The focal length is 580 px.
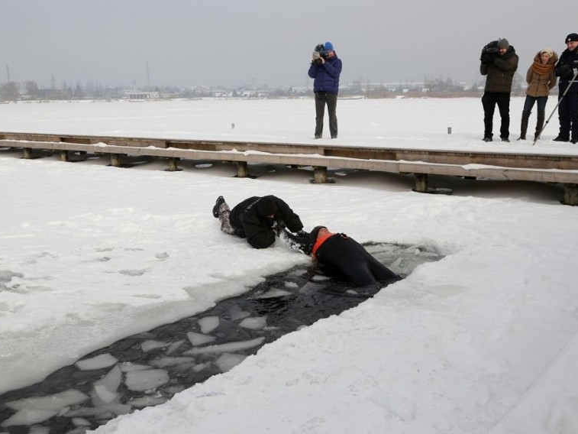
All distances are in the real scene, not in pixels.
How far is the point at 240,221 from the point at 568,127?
7291 millimetres

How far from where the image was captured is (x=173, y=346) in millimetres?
4063

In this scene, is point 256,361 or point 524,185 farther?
point 524,185

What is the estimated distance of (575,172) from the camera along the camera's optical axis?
7585mm

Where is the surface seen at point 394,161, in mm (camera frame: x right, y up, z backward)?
(1682, 884, -9261)

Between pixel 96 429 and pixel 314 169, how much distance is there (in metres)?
7.80

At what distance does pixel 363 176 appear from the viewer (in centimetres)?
1088

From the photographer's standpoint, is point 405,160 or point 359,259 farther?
point 405,160

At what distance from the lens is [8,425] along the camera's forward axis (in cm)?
312

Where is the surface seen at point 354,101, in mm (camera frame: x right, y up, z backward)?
(6941, 12236, -61238)

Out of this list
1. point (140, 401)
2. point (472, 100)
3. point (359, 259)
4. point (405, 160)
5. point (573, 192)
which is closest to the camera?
point (140, 401)

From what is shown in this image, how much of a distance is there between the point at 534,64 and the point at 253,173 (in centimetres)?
575

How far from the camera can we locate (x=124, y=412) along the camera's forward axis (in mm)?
3223

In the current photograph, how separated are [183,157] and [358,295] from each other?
7.58 m

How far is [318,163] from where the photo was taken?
1005 cm

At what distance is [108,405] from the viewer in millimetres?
3313

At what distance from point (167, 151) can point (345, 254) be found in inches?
297

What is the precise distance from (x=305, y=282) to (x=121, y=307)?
1.67 metres

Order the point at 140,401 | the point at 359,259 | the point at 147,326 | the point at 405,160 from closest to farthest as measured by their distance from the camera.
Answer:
the point at 140,401, the point at 147,326, the point at 359,259, the point at 405,160

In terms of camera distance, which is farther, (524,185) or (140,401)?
(524,185)

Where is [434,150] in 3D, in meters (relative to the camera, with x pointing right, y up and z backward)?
(2.26, 1.02, -8.98)

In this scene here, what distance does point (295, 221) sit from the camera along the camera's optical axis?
635cm

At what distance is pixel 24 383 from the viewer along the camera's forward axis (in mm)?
3541
